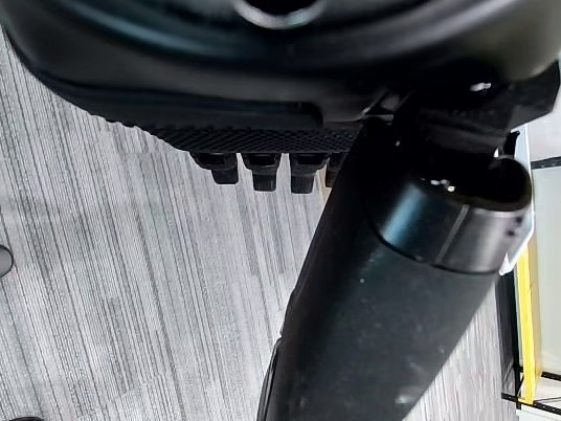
| the point at (124, 285) observed depth (centimetres) | 63.9 |
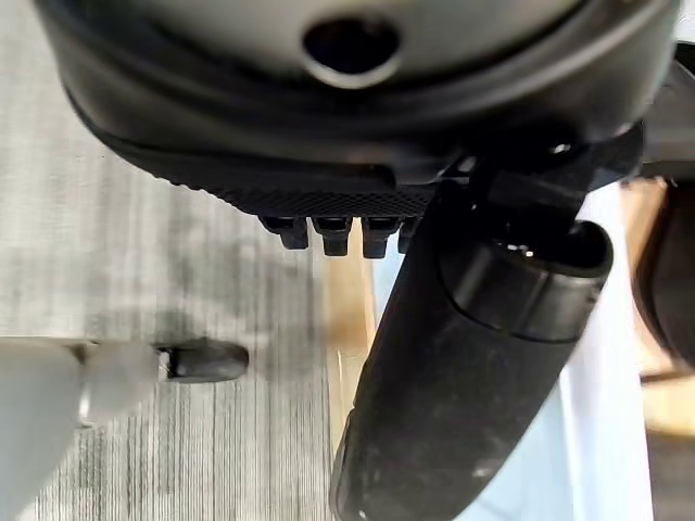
| the point at (630, 165) observed depth (centimetres) | 6.0 |
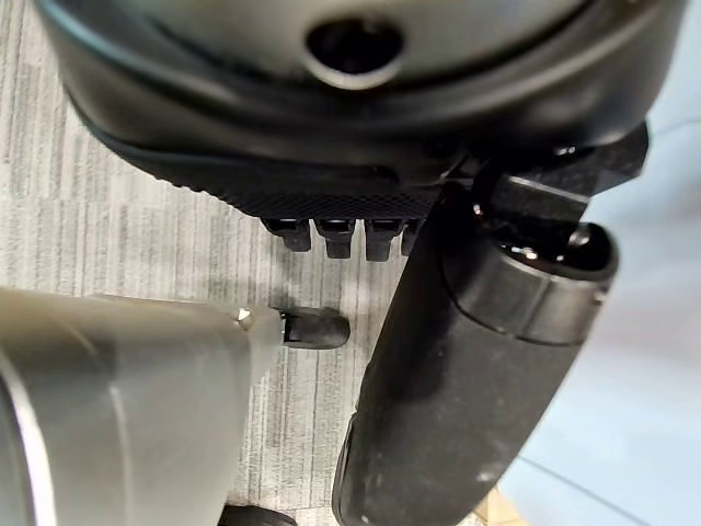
| the point at (355, 150) observed depth (centimetres) | 6.0 |
